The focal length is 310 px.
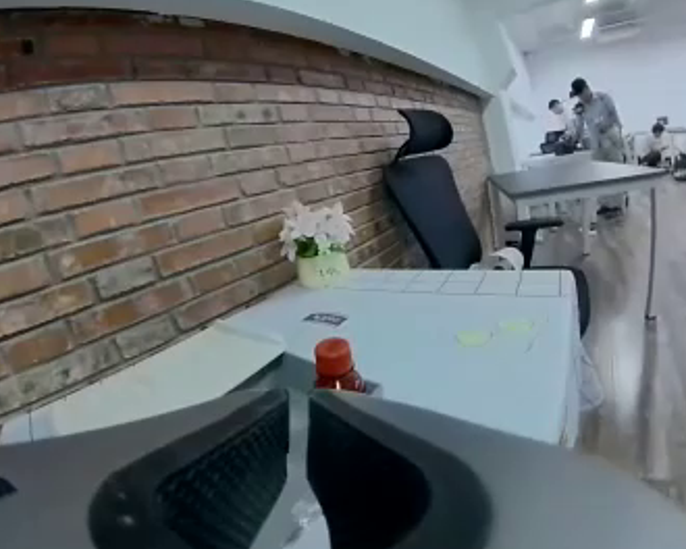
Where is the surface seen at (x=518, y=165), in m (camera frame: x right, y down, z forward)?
(1.575, -0.917, 2.565)

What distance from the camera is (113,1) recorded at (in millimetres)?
355

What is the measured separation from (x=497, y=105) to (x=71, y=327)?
10.137 feet

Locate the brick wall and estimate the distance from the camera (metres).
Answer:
(34, 194), 0.357 metres

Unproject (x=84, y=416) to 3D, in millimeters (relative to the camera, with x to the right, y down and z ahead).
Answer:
(-242, 147, 232)

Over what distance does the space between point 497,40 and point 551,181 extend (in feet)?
5.08

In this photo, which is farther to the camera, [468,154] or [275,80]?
[468,154]

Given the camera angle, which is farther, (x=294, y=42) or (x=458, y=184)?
(x=458, y=184)

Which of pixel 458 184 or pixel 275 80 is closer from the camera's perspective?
pixel 275 80

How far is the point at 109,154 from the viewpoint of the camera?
0.45 m

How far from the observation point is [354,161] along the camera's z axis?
3.371 feet

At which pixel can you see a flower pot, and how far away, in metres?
[321, 254], 0.694 metres

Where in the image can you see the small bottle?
(335, 364)

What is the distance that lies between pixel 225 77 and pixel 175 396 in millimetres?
708

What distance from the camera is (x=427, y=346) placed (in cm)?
42.5

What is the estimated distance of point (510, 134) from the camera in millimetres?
2446

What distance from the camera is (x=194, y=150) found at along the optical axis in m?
0.59

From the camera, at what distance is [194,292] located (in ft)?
1.99

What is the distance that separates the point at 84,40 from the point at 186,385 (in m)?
0.66

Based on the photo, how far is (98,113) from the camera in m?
0.42
